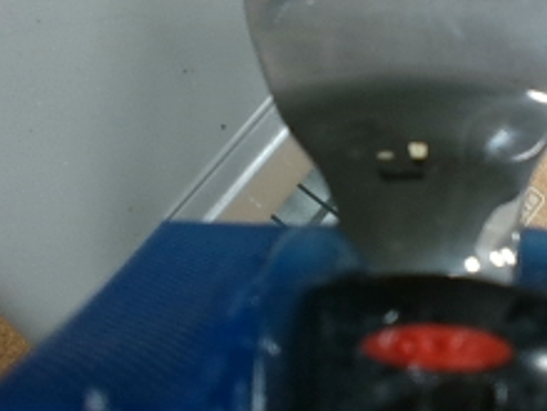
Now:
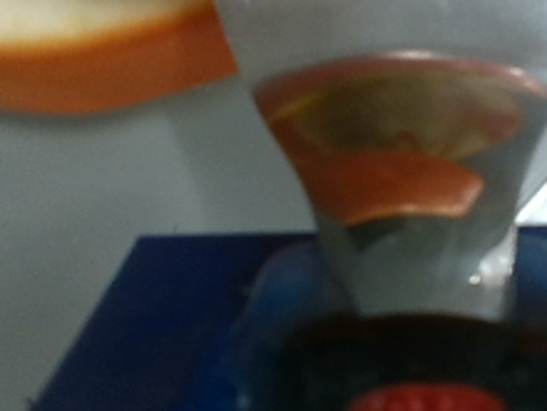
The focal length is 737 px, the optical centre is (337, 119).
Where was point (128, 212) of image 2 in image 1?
out of view
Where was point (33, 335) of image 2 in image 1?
out of view
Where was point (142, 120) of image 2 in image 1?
out of view
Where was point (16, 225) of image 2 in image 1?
out of view
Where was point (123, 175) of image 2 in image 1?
out of view
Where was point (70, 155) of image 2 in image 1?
out of view
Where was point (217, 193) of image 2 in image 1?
out of view
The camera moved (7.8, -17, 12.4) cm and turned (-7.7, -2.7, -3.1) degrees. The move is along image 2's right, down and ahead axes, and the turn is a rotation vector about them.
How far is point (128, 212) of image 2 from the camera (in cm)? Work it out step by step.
Same point in image 1: out of view, so can't triangulate
Depth by eye ≈ 12.3 cm
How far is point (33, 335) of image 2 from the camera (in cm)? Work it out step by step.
Same point in image 1: out of view, so can't triangulate
Depth by eye ≈ 11.9 cm
